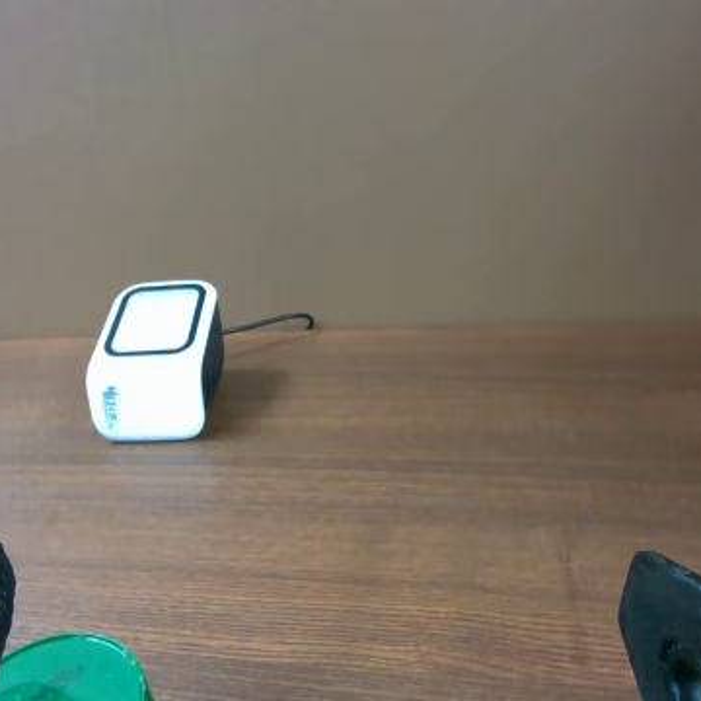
Please say distance from gripper finger tip until the green-lidded jar at column 71, row 668. Measure in cm. 15.7 cm.
